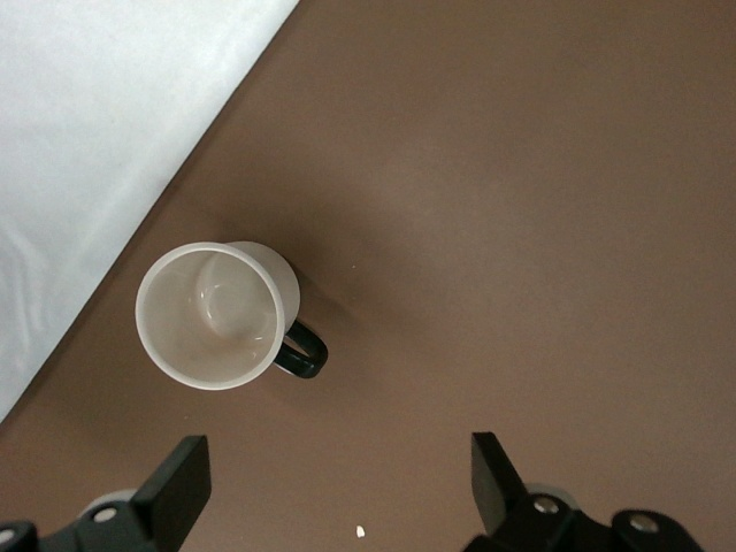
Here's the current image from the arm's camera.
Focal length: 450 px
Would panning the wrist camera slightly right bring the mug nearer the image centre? no
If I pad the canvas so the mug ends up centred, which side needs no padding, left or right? right
